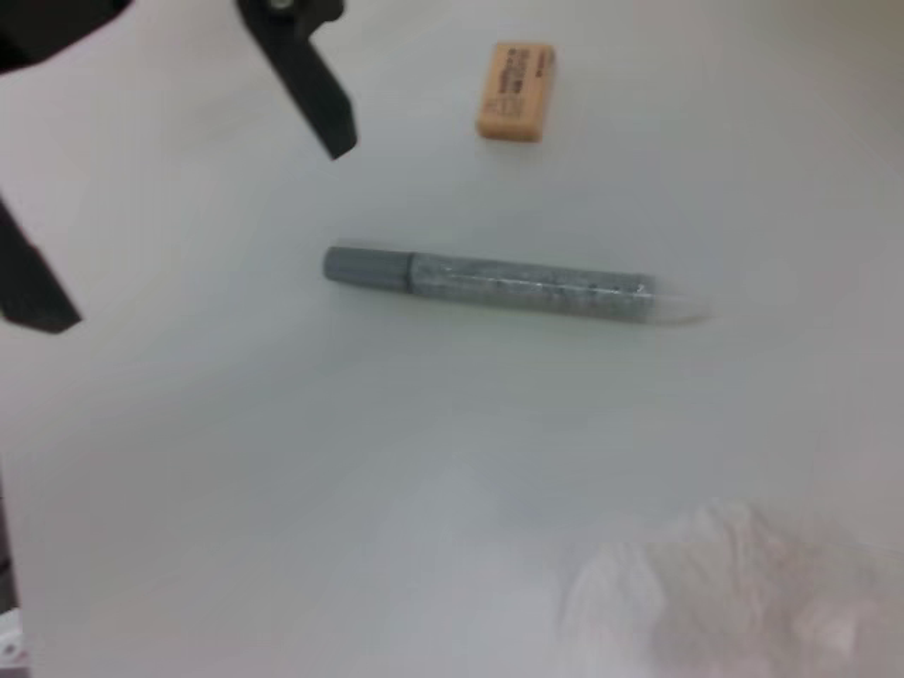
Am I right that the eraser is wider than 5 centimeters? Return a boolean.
false

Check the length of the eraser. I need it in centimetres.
3.4 centimeters

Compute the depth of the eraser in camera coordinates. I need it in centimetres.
29.7 centimeters

